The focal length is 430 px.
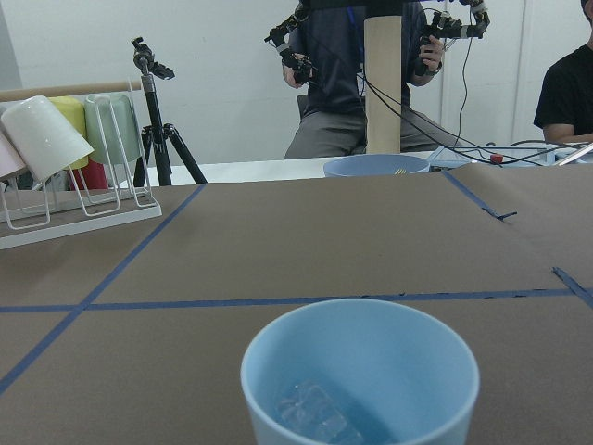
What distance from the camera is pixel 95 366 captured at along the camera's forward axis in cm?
29.0

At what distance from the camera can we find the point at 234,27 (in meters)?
2.41

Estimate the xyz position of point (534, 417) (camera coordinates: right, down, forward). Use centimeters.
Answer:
(12.3, 10.0, 22.3)

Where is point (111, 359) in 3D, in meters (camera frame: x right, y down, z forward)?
(-0.127, 0.092, 0.296)

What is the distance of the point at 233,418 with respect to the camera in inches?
9.37

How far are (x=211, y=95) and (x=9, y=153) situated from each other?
2.16m

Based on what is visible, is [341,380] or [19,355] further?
[19,355]

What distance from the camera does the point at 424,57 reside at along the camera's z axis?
4.772 feet

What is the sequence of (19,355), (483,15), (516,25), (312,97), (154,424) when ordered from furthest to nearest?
(516,25) → (312,97) → (483,15) → (19,355) → (154,424)

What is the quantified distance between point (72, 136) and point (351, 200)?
1.184 feet

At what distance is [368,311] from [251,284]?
22.1 centimetres

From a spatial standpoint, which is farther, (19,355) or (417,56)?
(417,56)

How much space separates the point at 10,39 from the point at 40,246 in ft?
8.46

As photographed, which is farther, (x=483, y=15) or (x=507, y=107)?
(x=507, y=107)

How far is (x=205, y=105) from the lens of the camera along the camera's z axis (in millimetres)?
2557

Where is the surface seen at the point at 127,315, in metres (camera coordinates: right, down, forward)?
(-0.137, 0.073, 0.349)

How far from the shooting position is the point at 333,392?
181 mm

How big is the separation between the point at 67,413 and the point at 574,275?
388mm

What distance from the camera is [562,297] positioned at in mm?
328

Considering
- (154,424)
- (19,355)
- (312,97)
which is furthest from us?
(312,97)

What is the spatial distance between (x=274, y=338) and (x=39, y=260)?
1.353 ft

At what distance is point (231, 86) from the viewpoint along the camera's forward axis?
8.267 feet

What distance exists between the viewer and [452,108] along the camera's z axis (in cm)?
254.5
